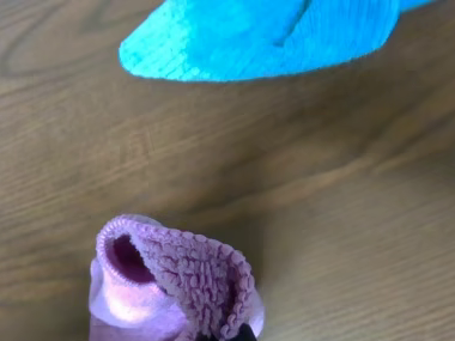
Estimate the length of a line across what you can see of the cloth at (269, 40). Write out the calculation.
Physical size ≈ 21.4 cm
Endpoints: (125, 40), (386, 40)
Size in pixels = 386 - 125 = 261 px
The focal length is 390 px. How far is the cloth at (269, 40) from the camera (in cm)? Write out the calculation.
Distance = focal length · physical size / size in pixels = 390 · 21.4 / 261 = 32.0 cm
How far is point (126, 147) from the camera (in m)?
0.35
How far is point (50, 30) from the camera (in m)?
0.39
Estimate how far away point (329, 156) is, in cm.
30.6
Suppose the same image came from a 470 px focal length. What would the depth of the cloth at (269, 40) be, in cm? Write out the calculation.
Distance = focal length · physical size / size in pixels = 470 · 21.4 / 261 = 38.5 cm
